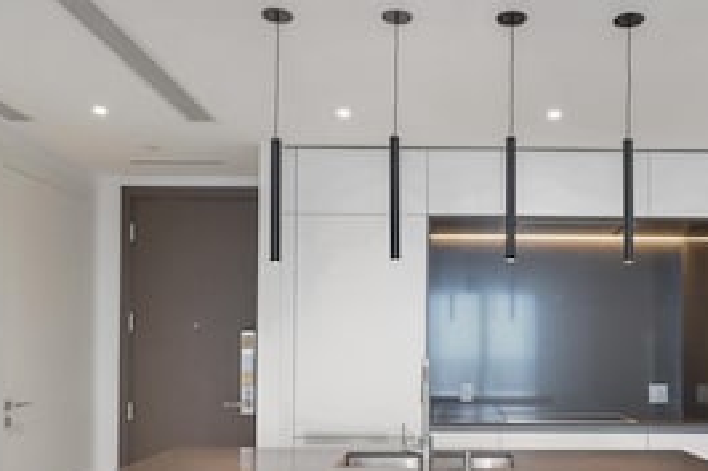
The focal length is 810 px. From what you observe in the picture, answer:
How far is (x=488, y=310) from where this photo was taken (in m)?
5.20

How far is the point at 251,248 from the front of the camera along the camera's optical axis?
577 cm

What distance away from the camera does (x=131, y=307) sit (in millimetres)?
5851

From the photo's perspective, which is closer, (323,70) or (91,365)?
(323,70)

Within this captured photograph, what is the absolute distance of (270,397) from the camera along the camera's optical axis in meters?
4.71

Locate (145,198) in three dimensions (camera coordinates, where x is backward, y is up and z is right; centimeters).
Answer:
(-595, 22, -142)

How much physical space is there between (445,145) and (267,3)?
1.96m

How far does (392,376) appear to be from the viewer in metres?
4.68

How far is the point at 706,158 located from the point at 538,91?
5.07 ft

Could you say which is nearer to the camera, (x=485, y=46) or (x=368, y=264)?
(x=485, y=46)

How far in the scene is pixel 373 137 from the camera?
4.68 metres

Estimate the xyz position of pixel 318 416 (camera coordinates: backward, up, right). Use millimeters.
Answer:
(-4684, -1068, -199)

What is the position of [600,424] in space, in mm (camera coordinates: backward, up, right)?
(-4534, -1113, 1457)

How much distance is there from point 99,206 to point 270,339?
189 centimetres

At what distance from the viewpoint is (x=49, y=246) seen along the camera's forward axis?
17.3ft

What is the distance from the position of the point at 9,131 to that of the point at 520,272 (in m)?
3.10

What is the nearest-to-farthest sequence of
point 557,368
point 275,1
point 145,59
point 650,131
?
point 275,1 → point 145,59 → point 650,131 → point 557,368

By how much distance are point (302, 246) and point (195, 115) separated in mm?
940

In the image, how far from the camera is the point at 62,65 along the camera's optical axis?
370 centimetres

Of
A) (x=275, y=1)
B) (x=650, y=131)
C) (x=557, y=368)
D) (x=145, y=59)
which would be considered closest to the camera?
(x=275, y=1)

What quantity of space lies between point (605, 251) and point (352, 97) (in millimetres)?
2217

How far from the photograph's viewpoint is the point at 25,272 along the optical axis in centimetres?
499
